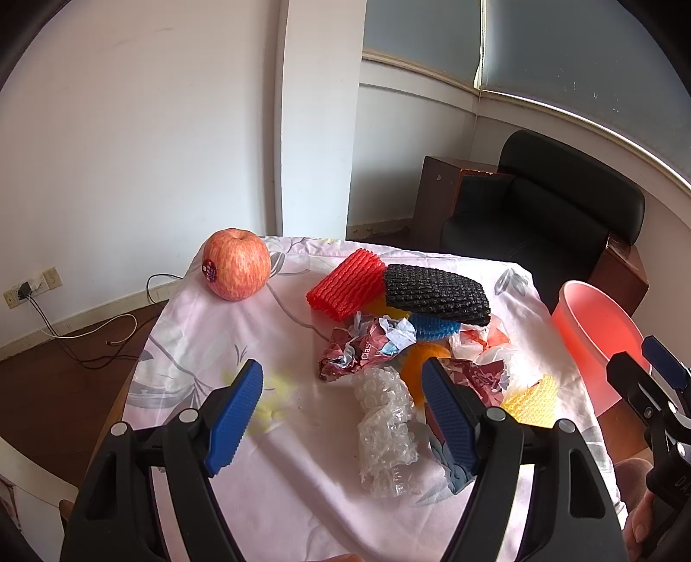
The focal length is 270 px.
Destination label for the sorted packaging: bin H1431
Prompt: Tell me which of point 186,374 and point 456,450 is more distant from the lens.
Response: Point 186,374.

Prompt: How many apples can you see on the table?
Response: One apple

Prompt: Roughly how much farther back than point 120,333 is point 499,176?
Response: 13.5 centimetres.

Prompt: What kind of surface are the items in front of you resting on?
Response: They are on a table covered with a pale, patterned cloth.

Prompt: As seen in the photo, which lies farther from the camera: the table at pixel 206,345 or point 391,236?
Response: Point 391,236.

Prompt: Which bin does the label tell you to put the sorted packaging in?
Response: Bin H1431

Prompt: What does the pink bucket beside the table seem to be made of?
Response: It seems to be made of plastic.

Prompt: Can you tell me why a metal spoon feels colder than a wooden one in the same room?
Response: Metal conducts heat away from the hand faster than wood does.

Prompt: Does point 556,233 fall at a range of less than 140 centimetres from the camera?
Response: Yes.

